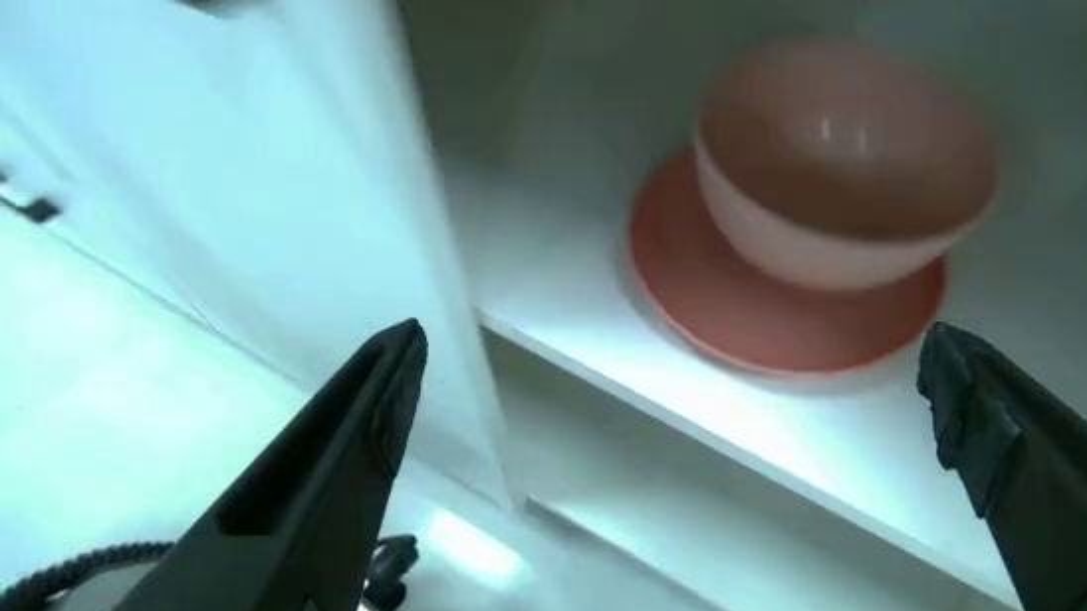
1. Tell me the width of the pink bowl at (844, 149) in the real world.
a: 12cm b: 8cm c: 3cm d: 5cm
a
2. What's the depth to the pink plate at (786, 330)?
a: 29cm b: 15cm
a
